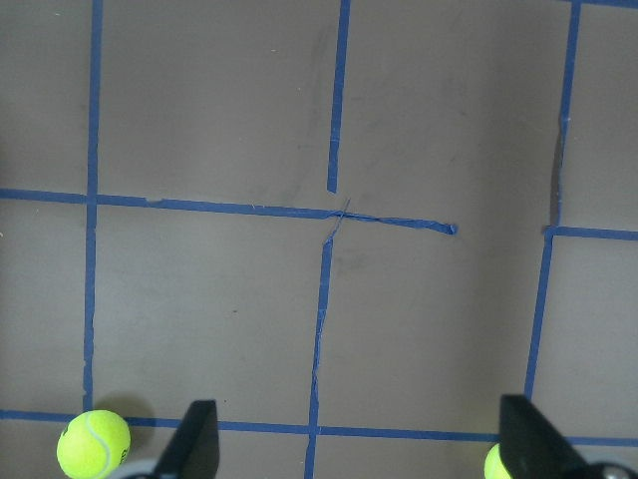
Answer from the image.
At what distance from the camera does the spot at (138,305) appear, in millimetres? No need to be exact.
Approximately 490 mm.
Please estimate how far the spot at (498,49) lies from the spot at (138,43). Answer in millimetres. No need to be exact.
Roughly 362 mm in a straight line.
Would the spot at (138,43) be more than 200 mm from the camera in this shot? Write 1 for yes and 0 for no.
1
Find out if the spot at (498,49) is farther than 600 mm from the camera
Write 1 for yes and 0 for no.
0
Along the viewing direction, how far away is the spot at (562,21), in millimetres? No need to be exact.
It's roughly 469 mm from the lens.
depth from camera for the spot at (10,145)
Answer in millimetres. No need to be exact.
It's 463 mm away.
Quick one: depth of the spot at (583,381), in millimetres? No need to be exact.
Around 522 mm.
